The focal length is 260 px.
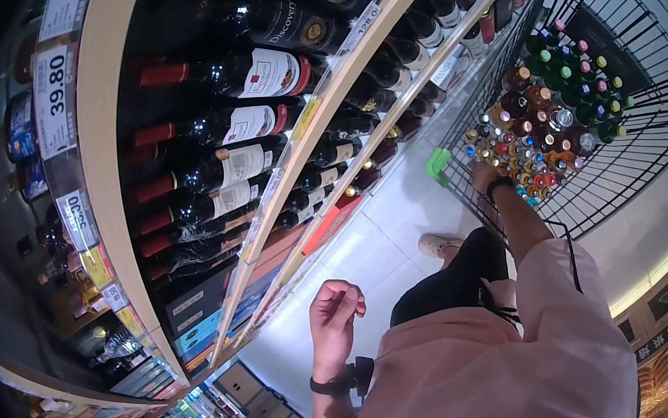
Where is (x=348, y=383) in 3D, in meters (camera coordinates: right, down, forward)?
(0.016, 0.275, 0.344)

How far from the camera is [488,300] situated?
0.393 metres

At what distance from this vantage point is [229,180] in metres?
0.405

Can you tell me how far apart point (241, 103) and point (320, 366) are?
0.402 m

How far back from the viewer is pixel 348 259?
1856 millimetres

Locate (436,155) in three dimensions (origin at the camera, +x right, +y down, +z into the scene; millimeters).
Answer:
(216, -116, 515)

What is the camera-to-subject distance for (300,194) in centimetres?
82.5

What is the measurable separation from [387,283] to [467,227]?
681 mm

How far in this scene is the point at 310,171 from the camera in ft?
2.519

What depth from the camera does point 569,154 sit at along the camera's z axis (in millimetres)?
483

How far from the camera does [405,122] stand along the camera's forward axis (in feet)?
3.221

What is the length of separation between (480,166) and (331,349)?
1.771ft

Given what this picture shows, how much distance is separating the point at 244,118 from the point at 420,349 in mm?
399

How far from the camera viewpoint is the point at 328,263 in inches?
77.80

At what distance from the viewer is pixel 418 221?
56.56 inches

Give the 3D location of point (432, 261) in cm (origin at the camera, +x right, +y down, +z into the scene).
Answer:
(55.5, 29.3, 136.4)

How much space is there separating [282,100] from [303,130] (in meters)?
0.071
